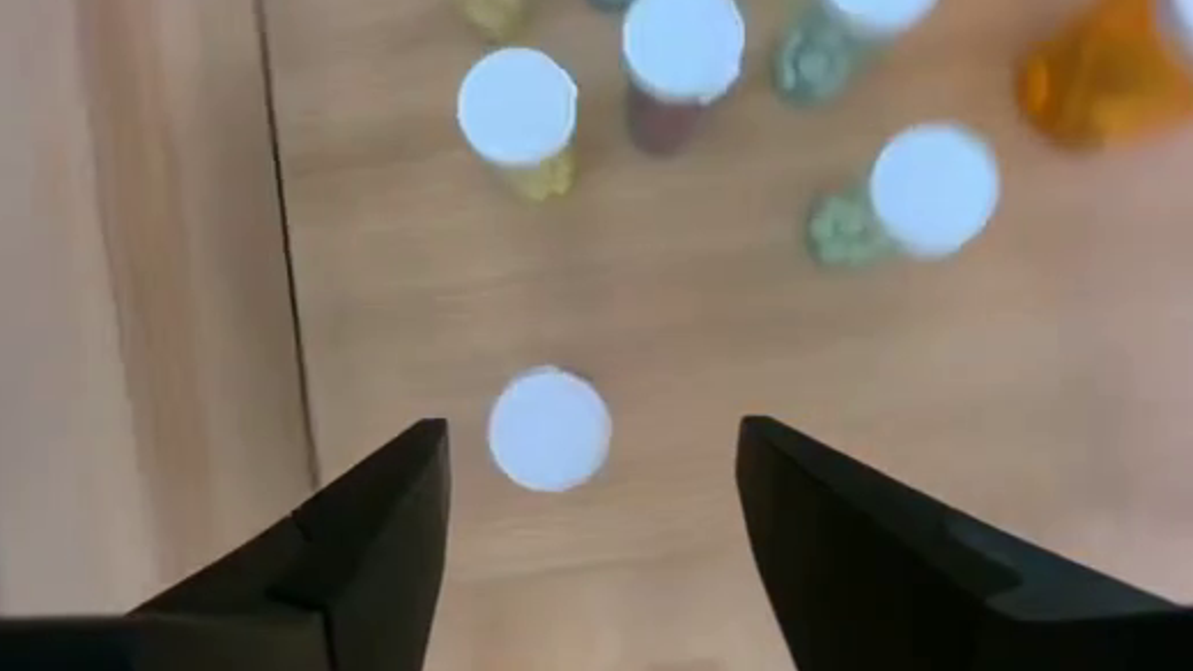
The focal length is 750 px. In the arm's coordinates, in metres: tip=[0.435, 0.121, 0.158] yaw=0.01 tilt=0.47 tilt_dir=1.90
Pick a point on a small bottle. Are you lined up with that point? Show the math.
Small bottle: at (686, 21)
Spot straight below the gripper: (635, 424)
Gap right in the image ≈ 0.014 m
Gap up in the image ≈ 0.090 m
Image right, in the arm's axes = (cos(yaw), sin(yaw)) = (cos(0.01), sin(0.01)) = (1.000, 0.010)
Image up, in the arm's axes = (-sin(yaw), cos(yaw)) = (-0.010, 1.000)
Move = gap right × image right + gap up × image up = 0.014 × (1.000, 0.010) + 0.090 × (-0.010, 1.000) = (0.013, 0.090) m
New position = tip + move = (0.435, 0.121) + (0.013, 0.090) = (0.448, 0.211) m
Distance to move = √(0.013² + 0.090²) = 0.091 m
Lined up (within 0.02 m)? 0.091 ≥ 0.02, so no
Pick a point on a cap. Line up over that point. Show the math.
Cap: at (552, 417)
Spot straight below the gripper: (635, 424)
Gap right in the image ≈ -0.016 m
Gap up in the image ≈ 0.004 m
Image right, in the arm's axes = (cos(yaw), sin(yaw)) = (cos(0.01), sin(0.01)) = (1.000, 0.010)
Image up, in the arm's axes = (-sin(yaw), cos(yaw)) = (-0.010, 1.000)
Move = gap right × image right + gap up × image up = -0.016 × (1.000, 0.010) + 0.004 × (-0.010, 1.000) = (-0.016, 0.004) m
New position = tip + move = (0.435, 0.121) + (-0.016, 0.004) = (0.419, 0.125) m
Distance to move = √((-0.016)² + 0.004²) = 0.016 m
Lined up before the move (within 0.02 m)? 0.016 < 0.02, so yes
